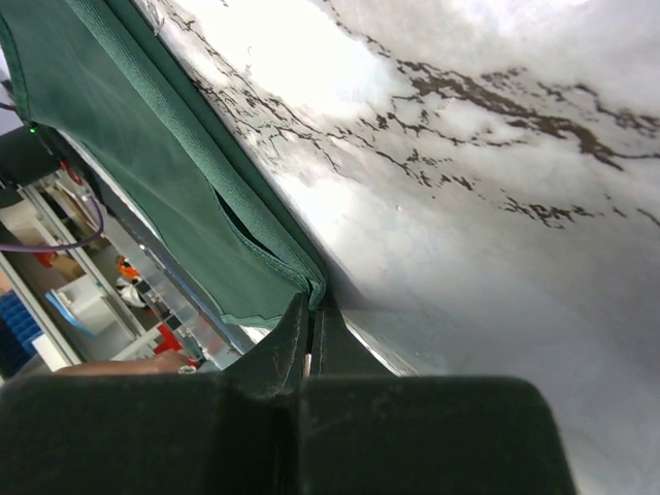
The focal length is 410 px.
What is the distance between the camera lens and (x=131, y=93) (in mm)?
154

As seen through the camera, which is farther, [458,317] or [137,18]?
[137,18]

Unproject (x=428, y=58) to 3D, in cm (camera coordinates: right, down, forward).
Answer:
(1.4, -2.9, 6.0)

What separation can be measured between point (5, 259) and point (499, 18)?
2.814 m

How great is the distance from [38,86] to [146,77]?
0.496 ft

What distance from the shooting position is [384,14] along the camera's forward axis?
6.1 cm

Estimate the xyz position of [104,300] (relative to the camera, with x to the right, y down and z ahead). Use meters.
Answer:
(-1.198, 0.267, 2.109)

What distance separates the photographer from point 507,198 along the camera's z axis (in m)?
0.065

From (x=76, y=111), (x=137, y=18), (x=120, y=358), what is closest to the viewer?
(x=137, y=18)

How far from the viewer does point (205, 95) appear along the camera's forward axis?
0.401 ft

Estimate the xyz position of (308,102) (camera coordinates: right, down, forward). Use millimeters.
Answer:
(-5, -32, 88)

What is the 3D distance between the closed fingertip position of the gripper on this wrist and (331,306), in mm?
21

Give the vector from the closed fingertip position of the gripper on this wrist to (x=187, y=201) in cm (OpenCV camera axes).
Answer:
(-5.9, -4.1, 3.0)

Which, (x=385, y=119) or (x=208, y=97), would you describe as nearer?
(x=385, y=119)

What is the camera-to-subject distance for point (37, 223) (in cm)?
226.4

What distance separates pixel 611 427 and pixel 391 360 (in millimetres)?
73

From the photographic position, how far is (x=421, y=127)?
69 millimetres

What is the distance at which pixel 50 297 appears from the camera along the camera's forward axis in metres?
2.109

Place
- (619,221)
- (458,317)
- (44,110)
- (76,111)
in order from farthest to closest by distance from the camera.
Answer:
(44,110)
(76,111)
(458,317)
(619,221)

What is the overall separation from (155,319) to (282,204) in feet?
7.329

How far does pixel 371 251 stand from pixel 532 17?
0.222 ft

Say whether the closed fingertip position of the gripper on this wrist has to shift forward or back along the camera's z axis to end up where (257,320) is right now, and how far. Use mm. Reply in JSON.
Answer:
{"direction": "forward", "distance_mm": 75}

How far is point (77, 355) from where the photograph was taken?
2.023 meters

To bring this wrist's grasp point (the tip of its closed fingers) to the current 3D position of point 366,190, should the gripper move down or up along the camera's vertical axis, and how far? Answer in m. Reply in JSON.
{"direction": "up", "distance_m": 0.033}

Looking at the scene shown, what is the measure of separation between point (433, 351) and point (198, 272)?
18.3 cm

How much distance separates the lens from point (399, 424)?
3.1 cm

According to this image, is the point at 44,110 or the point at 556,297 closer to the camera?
the point at 556,297
